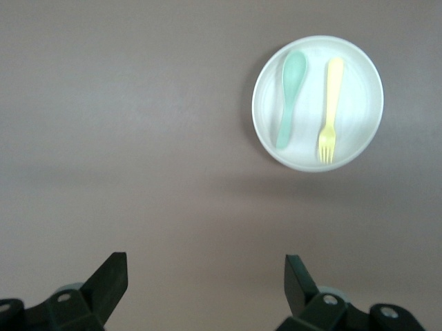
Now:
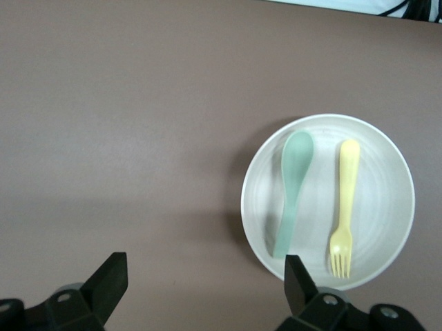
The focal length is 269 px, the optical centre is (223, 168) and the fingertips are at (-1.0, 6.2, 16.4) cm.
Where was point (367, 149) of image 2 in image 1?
[349, 64]
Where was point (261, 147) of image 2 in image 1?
[265, 64]
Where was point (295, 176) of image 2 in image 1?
[292, 87]
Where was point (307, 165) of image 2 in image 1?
[301, 78]
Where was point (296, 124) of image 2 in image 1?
[293, 46]
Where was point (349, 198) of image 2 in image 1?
[334, 103]
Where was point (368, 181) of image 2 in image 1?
[349, 89]
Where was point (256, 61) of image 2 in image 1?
out of view
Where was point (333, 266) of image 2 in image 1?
[321, 155]
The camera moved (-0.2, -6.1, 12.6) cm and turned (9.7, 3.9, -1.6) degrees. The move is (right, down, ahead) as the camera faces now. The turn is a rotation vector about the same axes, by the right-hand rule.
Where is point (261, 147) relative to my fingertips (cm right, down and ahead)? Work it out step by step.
Same point in image 1: (265, 64)
Lens distortion: small
With the camera's turn undone = (265, 64) rotated by (-9.7, -3.9, 1.6) degrees = (247, 115)
Disparity in y = 115 − 147 = -32 px
Pixels from centre = 115 − 168 = -53 px
Depth = (focal length × move down − pixels from centre × move ahead) ÷ disparity = (269 × (-6.1) − (-53) × 12.6) ÷ (-32) = (-1640.9 − (-667.8)) ÷ (-32) = -973.1 ÷ (-32) = 30.4 cm
Right of the camera = (x − centre x) × depth ÷ focal length = (261 − 223) × 30.4 ÷ 269 = 4.3 cm
Down from the camera = (y − centre y) × depth ÷ focal length = (147 − 168) × 30.4 ÷ 269 = -2.4 cm
Offset = (right, down, depth) − fingertips = (4.3, -2.4, 30.4) − (-1.0, 6.2, 16.4) = (5.3, -8.6, 14.0) cm
Between the fingers? no
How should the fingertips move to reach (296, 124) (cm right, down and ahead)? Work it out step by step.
Same point in image 1: (293, 46)
Lens distortion: small, but the parallax is too slight for a reliable depth
Depth ≈ 30.0 cm
Right of the camera = (x − centre x) × depth ÷ focal length = (296 − 223) × 30.0 ÷ 269 = 8.1 cm
Down from the camera = (y − centre y) × depth ÷ focal length = (124 − 168) × 30.0 ÷ 269 = -4.9 cm
Offset = (right, down, depth) − fingertips = (8.1, -4.9, 30.0) − (-1.0, 6.2, 16.4) = (9.1, -11.1, 13.6) cm
Between the fingers? no
